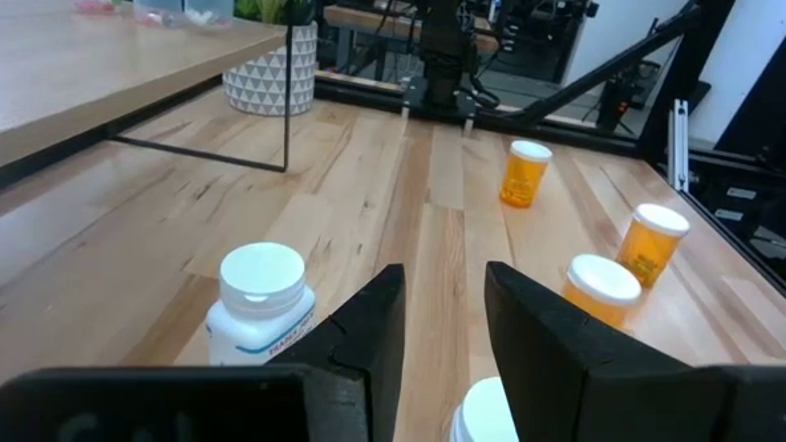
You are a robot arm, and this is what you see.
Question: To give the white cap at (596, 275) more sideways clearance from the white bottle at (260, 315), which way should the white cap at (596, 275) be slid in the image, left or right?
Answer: right

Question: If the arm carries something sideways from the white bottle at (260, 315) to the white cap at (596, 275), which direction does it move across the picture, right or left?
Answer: right

